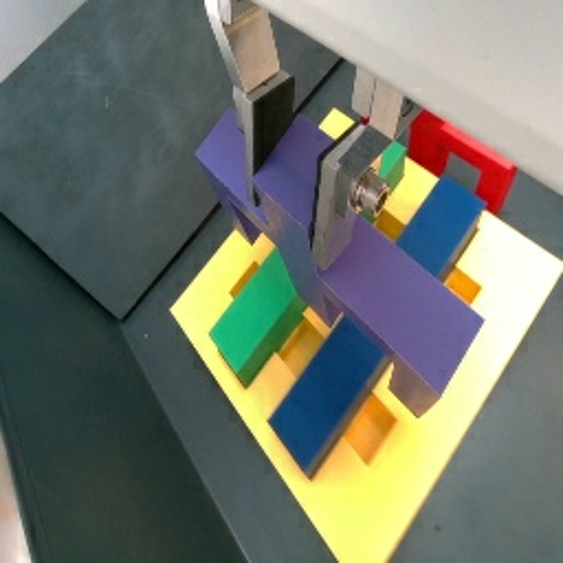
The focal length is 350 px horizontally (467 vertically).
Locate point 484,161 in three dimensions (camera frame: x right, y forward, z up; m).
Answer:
(0.178, 0.290, 0.078)

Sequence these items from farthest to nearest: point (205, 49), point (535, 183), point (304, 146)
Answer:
point (205, 49), point (535, 183), point (304, 146)

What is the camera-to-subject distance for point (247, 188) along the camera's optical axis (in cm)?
17.0

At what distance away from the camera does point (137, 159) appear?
0.381 metres

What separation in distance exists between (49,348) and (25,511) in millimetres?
123

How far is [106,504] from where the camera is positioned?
23.0cm

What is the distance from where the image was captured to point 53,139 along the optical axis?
1.159ft

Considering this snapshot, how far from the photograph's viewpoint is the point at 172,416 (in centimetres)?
34.5

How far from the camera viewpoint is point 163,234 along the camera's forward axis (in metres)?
0.399

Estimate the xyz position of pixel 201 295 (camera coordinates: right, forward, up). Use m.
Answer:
(-0.069, 0.322, -0.008)

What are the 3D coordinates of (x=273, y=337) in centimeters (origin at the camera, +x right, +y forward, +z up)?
(-0.1, 27.3, -3.2)

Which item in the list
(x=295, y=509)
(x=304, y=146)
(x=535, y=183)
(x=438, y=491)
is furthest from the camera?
(x=535, y=183)

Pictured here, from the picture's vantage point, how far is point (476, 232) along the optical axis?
0.908 ft

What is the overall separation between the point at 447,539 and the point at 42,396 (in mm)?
312

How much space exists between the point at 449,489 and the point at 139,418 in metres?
0.266

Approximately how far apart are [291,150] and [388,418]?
0.610 ft

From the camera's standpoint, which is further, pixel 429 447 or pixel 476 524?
pixel 476 524

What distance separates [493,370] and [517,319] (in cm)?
3.5

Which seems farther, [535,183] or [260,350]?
[535,183]

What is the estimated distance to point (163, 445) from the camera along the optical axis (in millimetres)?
314

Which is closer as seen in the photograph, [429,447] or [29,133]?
[429,447]

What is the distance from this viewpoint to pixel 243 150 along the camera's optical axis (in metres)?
0.209

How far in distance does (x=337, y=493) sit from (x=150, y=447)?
0.538 feet
